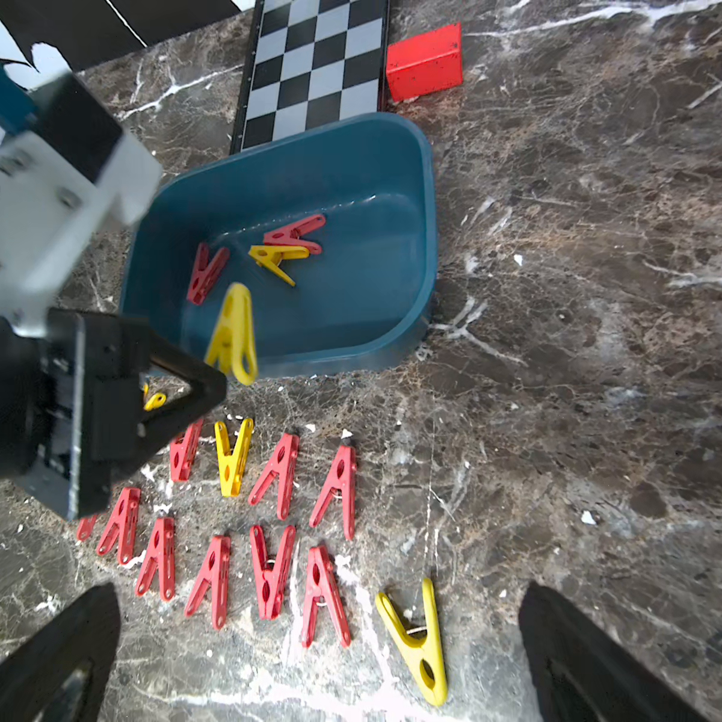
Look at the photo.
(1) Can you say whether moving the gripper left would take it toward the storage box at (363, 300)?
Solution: no
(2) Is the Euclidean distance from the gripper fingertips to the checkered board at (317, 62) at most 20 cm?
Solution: no
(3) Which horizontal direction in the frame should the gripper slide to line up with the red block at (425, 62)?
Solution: right
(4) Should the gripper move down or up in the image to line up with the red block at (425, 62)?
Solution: up
